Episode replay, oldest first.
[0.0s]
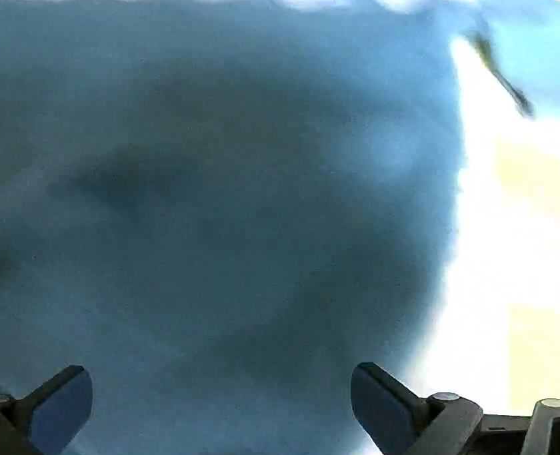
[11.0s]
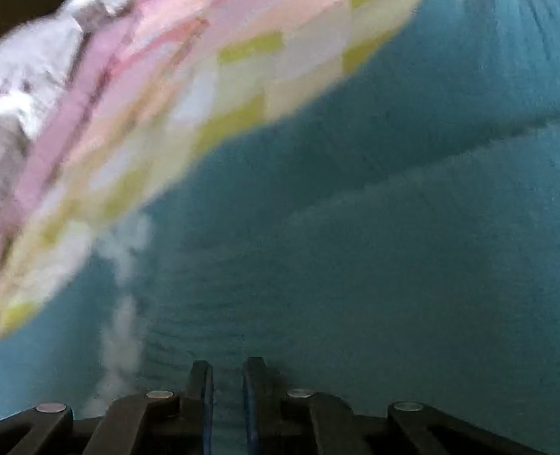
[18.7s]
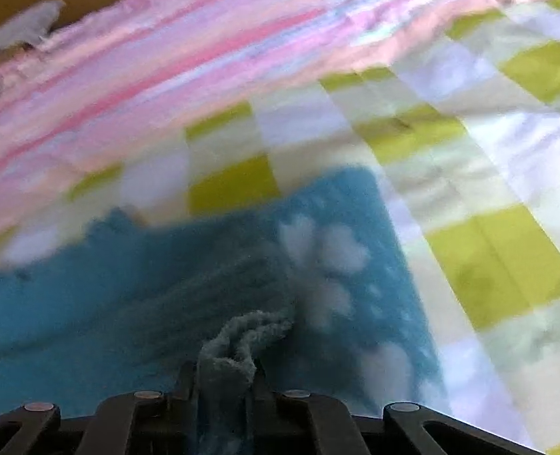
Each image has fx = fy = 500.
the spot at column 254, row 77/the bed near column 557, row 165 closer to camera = The bed near column 557, row 165
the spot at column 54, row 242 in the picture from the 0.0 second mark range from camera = 0.22 meters
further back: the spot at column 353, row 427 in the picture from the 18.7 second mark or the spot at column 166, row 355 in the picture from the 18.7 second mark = The spot at column 166, row 355 in the picture from the 18.7 second mark
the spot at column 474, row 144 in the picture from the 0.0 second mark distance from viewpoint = 0.27 meters
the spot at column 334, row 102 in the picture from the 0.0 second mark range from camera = 0.27 meters
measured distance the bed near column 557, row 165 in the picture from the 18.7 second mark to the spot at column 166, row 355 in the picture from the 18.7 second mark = 0.21 meters
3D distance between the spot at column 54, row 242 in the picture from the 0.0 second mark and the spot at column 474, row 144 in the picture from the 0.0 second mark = 0.23 meters
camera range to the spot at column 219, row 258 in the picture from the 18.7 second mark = 0.22 meters
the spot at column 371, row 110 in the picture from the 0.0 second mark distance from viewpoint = 0.26 meters
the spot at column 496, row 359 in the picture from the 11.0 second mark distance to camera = 0.13 meters
